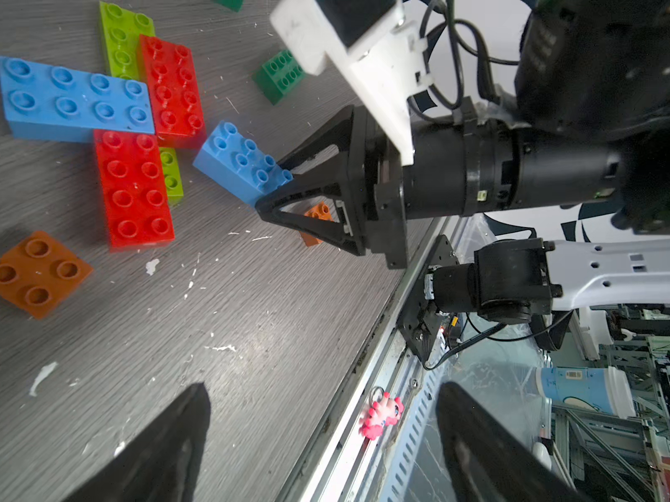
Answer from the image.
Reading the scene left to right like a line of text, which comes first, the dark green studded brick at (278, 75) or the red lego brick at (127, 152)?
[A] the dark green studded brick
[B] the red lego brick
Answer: [B] the red lego brick
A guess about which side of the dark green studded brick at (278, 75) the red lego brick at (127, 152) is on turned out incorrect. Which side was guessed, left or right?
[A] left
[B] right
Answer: [B] right
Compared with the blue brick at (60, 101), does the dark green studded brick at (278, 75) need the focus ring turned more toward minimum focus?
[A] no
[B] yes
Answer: [A] no
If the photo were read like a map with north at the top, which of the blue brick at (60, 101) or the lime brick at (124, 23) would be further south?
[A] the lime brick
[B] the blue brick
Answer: [B] the blue brick
